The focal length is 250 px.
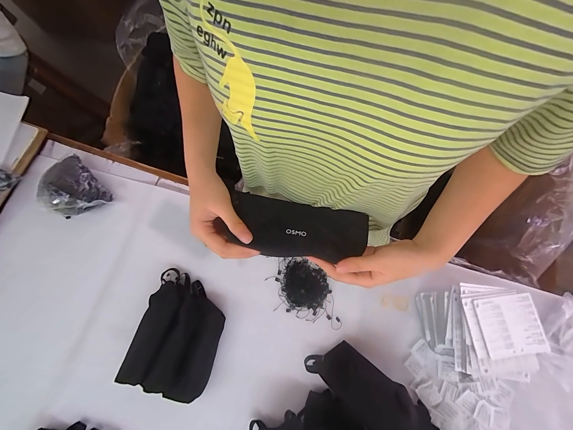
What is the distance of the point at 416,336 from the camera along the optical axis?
1.702 feet

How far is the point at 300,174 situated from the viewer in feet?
0.94

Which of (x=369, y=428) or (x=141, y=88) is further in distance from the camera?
(x=141, y=88)

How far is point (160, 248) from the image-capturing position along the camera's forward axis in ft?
1.90

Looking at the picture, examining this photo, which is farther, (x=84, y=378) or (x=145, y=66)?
(x=145, y=66)

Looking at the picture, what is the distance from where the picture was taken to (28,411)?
0.51 meters

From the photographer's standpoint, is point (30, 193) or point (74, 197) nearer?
point (74, 197)

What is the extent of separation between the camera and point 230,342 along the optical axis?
522 millimetres

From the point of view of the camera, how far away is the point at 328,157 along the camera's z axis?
0.24 meters

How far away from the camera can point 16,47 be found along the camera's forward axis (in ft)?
2.94

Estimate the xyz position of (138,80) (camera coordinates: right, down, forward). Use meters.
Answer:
(-0.560, -0.509, 0.950)

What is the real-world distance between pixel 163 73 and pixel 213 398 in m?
1.01

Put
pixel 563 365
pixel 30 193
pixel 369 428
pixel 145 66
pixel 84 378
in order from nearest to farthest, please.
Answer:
pixel 369 428 → pixel 563 365 → pixel 84 378 → pixel 30 193 → pixel 145 66

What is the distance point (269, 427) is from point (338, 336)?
8.49 inches

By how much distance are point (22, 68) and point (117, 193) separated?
0.81 meters

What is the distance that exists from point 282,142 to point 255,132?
0.089 ft

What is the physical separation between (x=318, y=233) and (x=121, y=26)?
1.08 m

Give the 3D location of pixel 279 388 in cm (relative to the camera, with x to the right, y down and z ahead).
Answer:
(-1.3, 34.9, 50.5)

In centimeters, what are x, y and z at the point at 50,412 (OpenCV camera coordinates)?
(-48.2, 40.3, 51.2)

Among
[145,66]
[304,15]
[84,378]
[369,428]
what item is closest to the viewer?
[304,15]

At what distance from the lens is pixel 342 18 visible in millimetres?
167

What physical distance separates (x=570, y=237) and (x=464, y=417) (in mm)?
581

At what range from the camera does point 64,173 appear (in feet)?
1.92
